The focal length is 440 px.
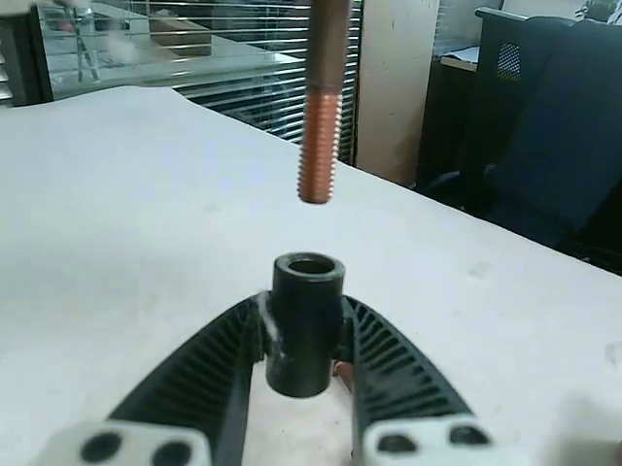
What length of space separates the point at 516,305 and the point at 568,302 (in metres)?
0.051

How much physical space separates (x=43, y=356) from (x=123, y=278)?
0.252 ft

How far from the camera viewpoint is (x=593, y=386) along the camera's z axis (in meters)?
0.294

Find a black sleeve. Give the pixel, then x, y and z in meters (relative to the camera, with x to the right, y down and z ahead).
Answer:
[306,321], at (-0.003, 0.024, 0.118)

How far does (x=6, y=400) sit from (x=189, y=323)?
4.04 inches

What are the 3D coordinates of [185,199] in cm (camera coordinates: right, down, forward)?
(-13.0, -3.3, 42.2)

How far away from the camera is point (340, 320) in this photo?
123 mm

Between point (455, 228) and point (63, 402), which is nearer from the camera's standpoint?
point (63, 402)

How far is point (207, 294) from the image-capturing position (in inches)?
12.34

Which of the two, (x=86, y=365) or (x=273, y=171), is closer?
(x=86, y=365)

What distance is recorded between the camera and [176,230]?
0.376 meters

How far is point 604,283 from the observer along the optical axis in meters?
0.399

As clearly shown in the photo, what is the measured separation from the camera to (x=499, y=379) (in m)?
0.287

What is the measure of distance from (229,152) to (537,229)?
1.501 feet

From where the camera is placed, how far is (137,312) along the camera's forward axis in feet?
0.952

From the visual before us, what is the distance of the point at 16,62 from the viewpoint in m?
0.663

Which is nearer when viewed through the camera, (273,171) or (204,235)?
(204,235)

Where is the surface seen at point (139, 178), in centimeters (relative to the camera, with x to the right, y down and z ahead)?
(-18.4, -5.7, 45.0)
